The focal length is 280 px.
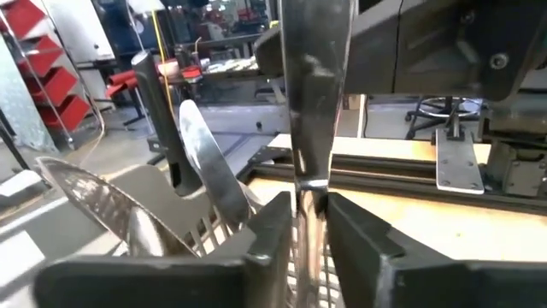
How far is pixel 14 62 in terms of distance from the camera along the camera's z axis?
9.385 feet

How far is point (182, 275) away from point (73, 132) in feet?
13.75

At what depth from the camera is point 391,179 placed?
397 millimetres

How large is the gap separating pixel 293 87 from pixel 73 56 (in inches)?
175.29

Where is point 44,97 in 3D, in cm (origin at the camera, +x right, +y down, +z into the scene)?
(-260.0, -67.5, 308.0)

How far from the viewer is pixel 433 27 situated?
8.9 centimetres

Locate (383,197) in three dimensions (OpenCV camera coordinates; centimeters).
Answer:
(15.0, 5.6, 38.4)

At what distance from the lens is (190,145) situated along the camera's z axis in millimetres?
163

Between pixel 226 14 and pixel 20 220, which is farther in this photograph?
pixel 226 14

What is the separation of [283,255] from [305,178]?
2.9cm

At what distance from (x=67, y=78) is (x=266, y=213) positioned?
13.734ft

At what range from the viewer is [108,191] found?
0.360ft

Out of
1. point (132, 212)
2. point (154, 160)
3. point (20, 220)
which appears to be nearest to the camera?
point (20, 220)

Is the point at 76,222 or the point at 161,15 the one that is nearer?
the point at 76,222

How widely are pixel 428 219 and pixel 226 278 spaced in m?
0.36

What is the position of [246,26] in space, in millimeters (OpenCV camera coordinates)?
(-366, -1631, 3435)

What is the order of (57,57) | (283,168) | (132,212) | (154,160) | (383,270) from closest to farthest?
1. (383,270)
2. (132,212)
3. (283,168)
4. (154,160)
5. (57,57)

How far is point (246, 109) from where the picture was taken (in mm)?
3501

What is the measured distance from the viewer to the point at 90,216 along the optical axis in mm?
105

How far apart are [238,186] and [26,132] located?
4206 mm

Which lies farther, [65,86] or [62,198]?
[65,86]

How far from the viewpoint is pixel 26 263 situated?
8.9 centimetres

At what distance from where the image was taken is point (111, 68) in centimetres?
355.7
